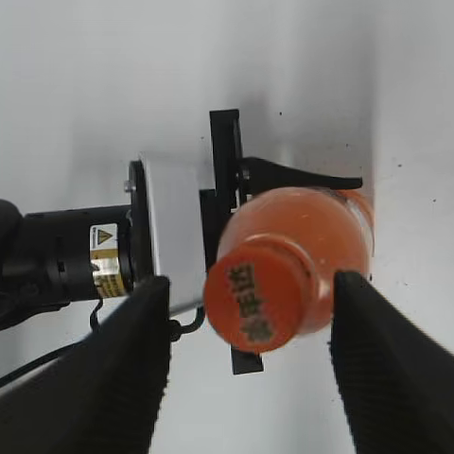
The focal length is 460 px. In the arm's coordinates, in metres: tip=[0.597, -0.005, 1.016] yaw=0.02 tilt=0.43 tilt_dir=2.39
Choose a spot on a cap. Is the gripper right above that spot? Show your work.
Cap: pixel (260, 304)
Spot straight below the gripper: (252, 306)
Offset right in the picture ≈ 0.002 m
Offset up in the picture ≈ 0.001 m
Picture right, in the arm's axes = (cos(yaw), sin(yaw)) = (cos(0.02), sin(0.02)) = (1.000, 0.020)
Picture up, in the arm's axes = (-sin(yaw), cos(yaw)) = (-0.020, 1.000)
Move = offset right × picture right + offset up × picture up = 0.002 × (1.000, 0.020) + 0.001 × (-0.020, 1.000) = (0.002, 0.001) m
Goal = tip + move = (0.597, -0.005) + (0.002, 0.001) = (0.599, -0.004) m
Length of the move = √(0.002² + 0.001²) = 0.002 m
Lined up (within 0.02 m)? 0.002 < 0.02, so yes
